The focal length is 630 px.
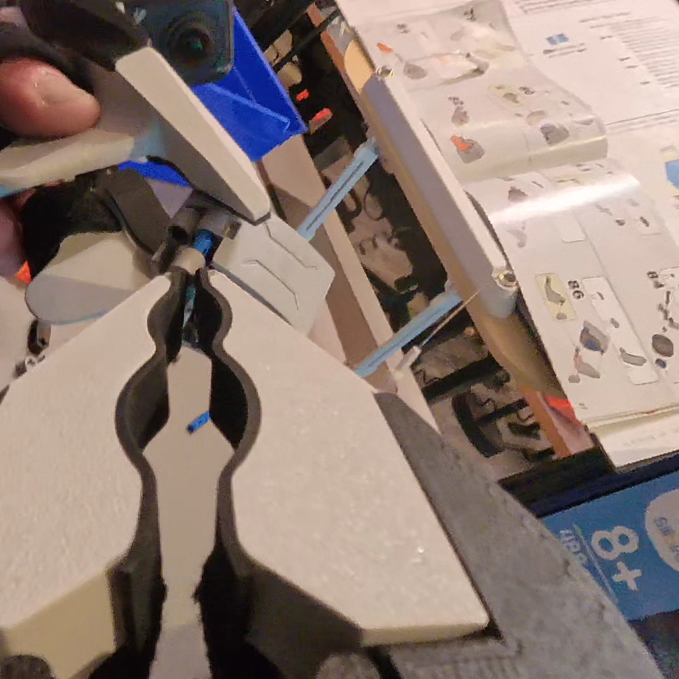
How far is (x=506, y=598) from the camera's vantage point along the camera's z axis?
2.86 inches

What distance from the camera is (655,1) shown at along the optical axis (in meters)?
0.616

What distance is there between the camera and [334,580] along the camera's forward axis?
70 millimetres

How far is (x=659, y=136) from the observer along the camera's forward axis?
52.8 centimetres

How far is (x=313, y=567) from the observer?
0.232ft

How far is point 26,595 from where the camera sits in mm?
60

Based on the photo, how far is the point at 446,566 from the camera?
7.5cm

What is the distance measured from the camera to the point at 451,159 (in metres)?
0.466

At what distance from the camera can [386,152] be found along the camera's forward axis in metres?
0.488
